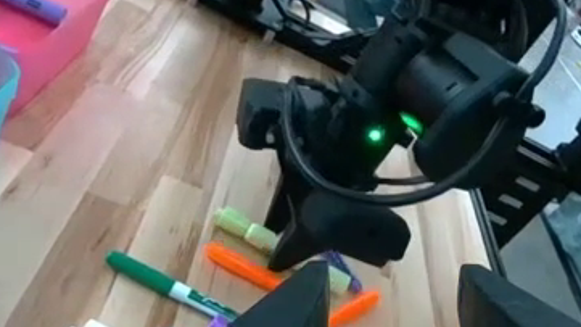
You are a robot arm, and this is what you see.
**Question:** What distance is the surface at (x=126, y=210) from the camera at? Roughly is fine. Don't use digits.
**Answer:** four hundred four millimetres

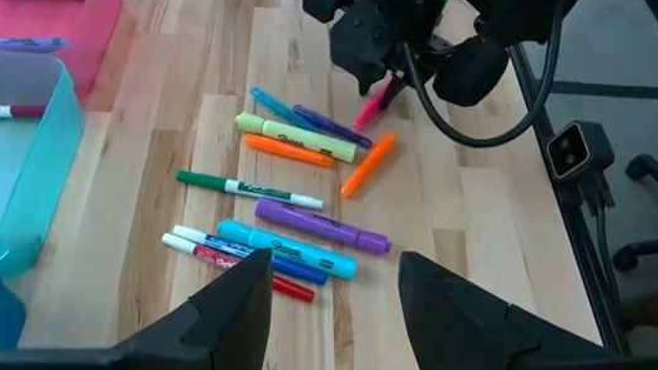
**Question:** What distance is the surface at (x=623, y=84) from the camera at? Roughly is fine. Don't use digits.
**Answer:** one thousand seven hundred seventy-nine millimetres

